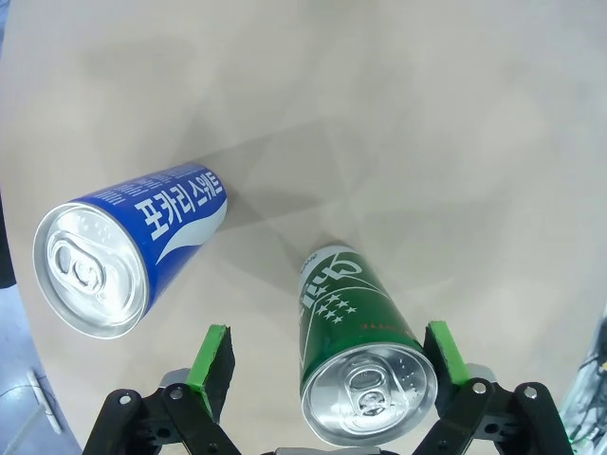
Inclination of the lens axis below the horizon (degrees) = 75
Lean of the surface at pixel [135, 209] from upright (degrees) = 3
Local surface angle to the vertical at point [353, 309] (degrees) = 2
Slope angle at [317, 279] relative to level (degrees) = 89
